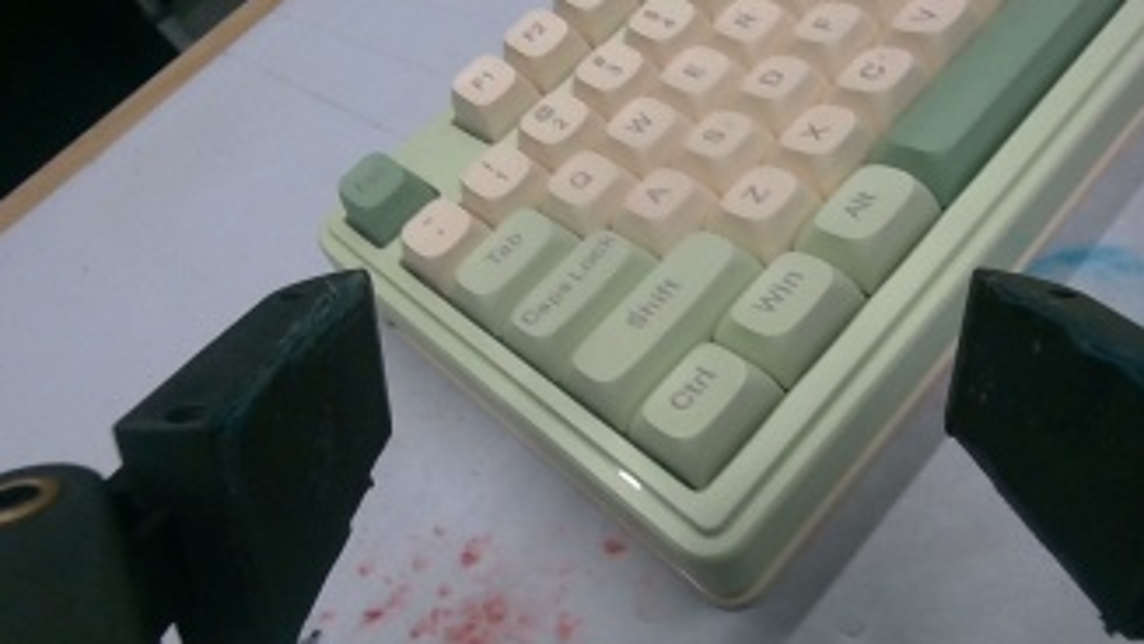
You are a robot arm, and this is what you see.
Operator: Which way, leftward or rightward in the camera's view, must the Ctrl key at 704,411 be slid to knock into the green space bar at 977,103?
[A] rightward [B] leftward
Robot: A
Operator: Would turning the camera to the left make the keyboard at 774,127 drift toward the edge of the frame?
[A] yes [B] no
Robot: A
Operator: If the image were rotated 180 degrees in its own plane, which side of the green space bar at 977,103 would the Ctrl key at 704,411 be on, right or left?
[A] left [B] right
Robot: B
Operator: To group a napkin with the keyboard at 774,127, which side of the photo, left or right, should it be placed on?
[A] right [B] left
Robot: A
